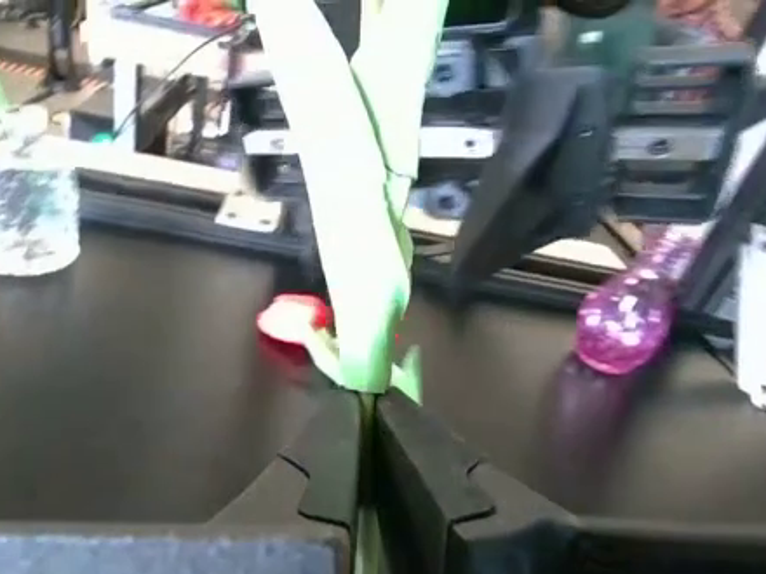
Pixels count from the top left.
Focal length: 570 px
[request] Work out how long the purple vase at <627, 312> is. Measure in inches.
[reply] Around 4.2 inches, longest side.
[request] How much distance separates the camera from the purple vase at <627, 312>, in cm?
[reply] It's about 41.3 centimetres away.
